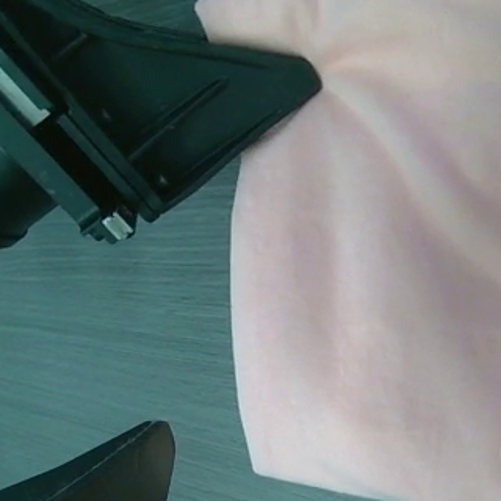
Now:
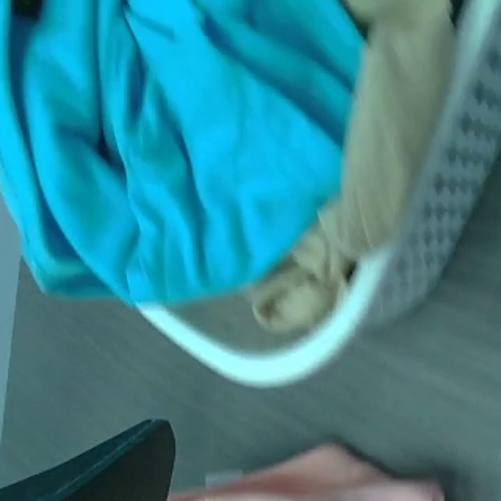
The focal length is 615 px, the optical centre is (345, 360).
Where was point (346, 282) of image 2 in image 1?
out of view
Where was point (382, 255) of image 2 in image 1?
out of view
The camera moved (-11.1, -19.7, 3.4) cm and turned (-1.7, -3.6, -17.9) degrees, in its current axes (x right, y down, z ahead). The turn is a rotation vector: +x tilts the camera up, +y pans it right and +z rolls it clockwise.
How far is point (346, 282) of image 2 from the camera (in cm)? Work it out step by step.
Same point in image 1: out of view, so can't triangulate
Depth: about 22.4 cm
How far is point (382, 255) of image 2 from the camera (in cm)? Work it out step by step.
Same point in image 1: out of view, so can't triangulate
Depth: about 20.5 cm
